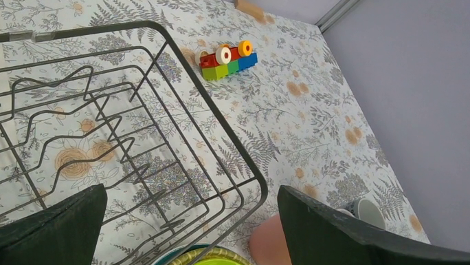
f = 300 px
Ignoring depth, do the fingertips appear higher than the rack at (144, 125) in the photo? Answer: No.
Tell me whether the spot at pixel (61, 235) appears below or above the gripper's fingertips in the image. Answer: The spot at pixel (61, 235) appears below the gripper's fingertips in the image.
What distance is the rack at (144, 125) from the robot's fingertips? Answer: It measures 29 centimeters.
